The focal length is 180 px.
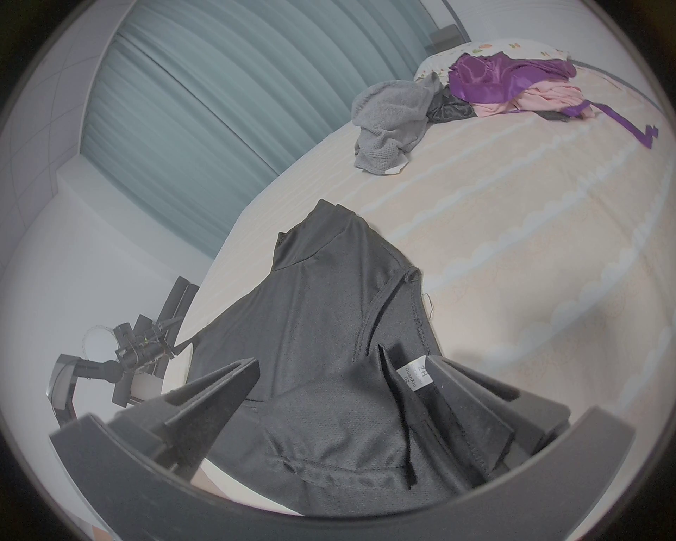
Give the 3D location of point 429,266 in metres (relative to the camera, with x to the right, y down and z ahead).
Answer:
(0.084, -0.003, 0.156)

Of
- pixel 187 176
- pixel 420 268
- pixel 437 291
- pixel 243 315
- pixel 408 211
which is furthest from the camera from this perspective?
pixel 187 176

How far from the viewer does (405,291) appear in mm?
154

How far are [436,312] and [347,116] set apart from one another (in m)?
1.521

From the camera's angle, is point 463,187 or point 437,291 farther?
point 463,187

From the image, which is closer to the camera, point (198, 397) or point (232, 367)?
point (198, 397)

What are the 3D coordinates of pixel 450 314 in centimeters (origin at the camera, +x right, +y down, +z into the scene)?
(8.7, 3.4, 12.5)

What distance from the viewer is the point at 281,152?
129.3cm

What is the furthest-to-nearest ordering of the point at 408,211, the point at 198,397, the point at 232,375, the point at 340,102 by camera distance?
1. the point at 340,102
2. the point at 408,211
3. the point at 232,375
4. the point at 198,397

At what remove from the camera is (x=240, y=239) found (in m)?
0.731

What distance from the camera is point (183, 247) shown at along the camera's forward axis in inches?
76.51

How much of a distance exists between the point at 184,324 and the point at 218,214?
4.743ft

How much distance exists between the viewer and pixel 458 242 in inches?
5.85

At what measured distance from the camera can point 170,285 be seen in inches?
68.16

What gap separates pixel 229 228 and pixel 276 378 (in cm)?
213.0

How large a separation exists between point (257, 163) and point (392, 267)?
5.418 feet

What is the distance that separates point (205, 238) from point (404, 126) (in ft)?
8.137

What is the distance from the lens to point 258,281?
14.39 inches

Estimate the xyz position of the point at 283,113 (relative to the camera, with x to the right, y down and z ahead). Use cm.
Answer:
(-39.5, -115.7, 106.1)

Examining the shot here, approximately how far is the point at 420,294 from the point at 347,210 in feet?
0.561

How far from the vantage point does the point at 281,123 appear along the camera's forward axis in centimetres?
111.4

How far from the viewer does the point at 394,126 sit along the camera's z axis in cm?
26.4

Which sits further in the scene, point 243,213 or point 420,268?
point 243,213
